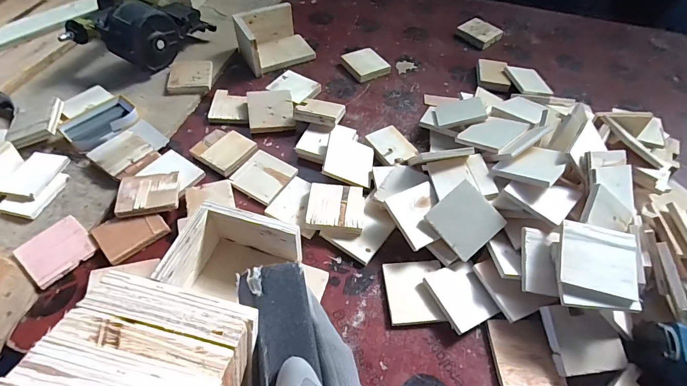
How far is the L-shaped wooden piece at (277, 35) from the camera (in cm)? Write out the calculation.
Edges: (244, 59), (304, 39)
Physical size ~ 14.9 cm
Apparent size = sqrt((304 - 244)**2 + (59 - 39)**2) = 63 px
Focal length ~ 370 px
Distance = focal length * physical size / apparent size = 370 * 14.9 / 63 = 87.5 cm
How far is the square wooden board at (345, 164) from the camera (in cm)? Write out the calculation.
Edges: (325, 155), (372, 167)
Physical size ~ 8.7 cm
Apparent size = sqrt((372 - 325)**2 + (167 - 155)**2) = 49 px
Distance = focal length * physical size / apparent size = 370 * 8.7 / 49 = 65.7 cm
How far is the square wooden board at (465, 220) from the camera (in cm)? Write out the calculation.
Edges: (444, 197), (486, 243)
Physical size ~ 9.4 cm
Apparent size = sqrt((486 - 444)**2 + (243 - 197)**2) = 62 px
Distance = focal length * physical size / apparent size = 370 * 9.4 / 62 = 56.1 cm
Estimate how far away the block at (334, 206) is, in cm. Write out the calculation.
Edges: (306, 209), (364, 209)
Physical size ~ 9.4 cm
Apparent size = 364 - 306 = 58 px
Distance = focal length * physical size / apparent size = 370 * 9.4 / 58 = 60.0 cm
